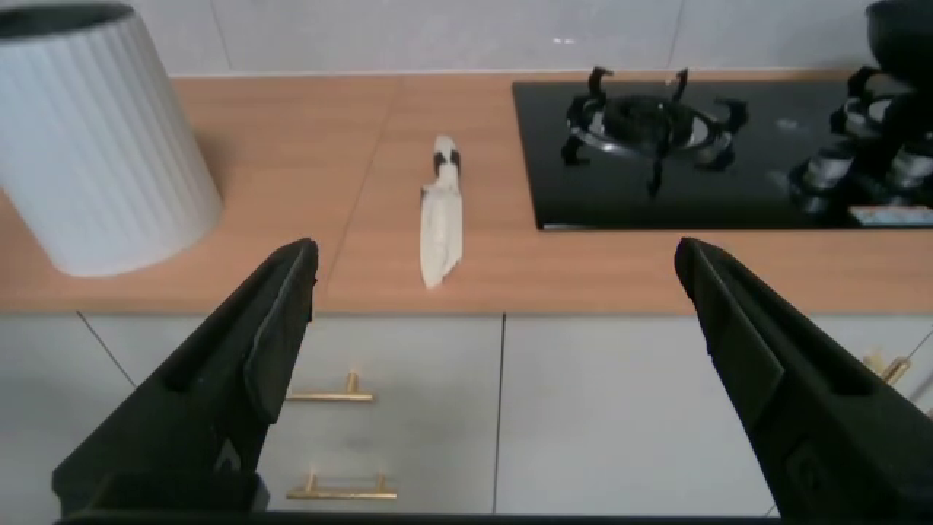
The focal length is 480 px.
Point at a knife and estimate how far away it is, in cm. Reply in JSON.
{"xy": [439, 219], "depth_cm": 42.7}
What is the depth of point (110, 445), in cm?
6.4
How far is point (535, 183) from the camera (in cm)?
50.0
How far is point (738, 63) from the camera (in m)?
0.834
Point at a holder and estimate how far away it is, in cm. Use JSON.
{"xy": [95, 139], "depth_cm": 36.5}
